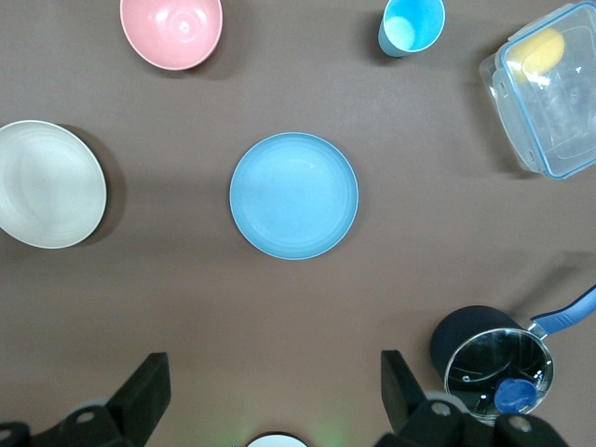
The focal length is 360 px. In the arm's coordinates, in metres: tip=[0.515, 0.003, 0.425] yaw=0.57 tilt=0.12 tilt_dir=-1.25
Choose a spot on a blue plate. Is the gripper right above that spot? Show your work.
Blue plate: at (294, 186)
Where the gripper would land: (298, 203)
Error right in the picture: about -0.005 m
Error up in the picture: about 0.026 m
Picture right, in the arm's axes = (cos(yaw), sin(yaw)) = (cos(0.57), sin(0.57)) = (0.842, 0.540)
Picture up, in the arm's axes = (-sin(yaw), cos(yaw)) = (-0.540, 0.842)
Move = error right * picture right + error up * picture up = -0.005 * (0.842, 0.540) + 0.026 * (-0.540, 0.842) = (-0.018, 0.019) m
New position = tip + move = (0.515, 0.003) + (-0.018, 0.019) = (0.497, 0.022) m
Distance to move = sqrt((-0.018)^2 + 0.019^2) = 0.026 m
Lined up (within 0.02 m)? 0.026 >= 0.02, so no
